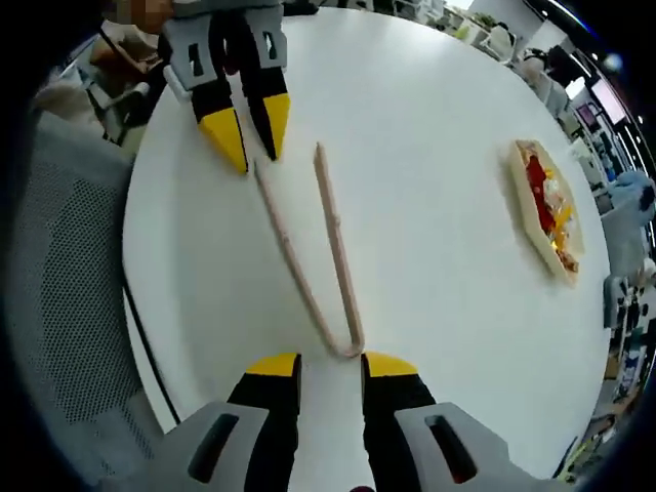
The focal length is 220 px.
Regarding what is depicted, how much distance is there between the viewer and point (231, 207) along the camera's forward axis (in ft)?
0.444

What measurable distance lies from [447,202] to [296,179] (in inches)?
4.78

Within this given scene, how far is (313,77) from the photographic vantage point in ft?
0.574

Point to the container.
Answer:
[548, 210]

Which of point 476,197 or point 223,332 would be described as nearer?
point 223,332

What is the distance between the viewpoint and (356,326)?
12.9 cm

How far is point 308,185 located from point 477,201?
152mm

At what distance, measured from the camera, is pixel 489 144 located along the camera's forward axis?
192mm

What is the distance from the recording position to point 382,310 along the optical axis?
5.26 inches

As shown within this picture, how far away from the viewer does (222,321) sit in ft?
0.393

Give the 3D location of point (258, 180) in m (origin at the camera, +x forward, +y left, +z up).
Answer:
(0.141, 0.052, 0.051)

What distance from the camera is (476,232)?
15.7 centimetres

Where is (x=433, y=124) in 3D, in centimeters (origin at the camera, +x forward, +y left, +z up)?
(18.0, -10.5, 13.5)

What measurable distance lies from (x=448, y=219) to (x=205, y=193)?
188mm

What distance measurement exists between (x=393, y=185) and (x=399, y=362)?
0.403 feet

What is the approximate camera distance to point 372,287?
0.446ft

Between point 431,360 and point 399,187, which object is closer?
point 431,360

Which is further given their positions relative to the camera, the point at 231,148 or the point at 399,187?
the point at 399,187
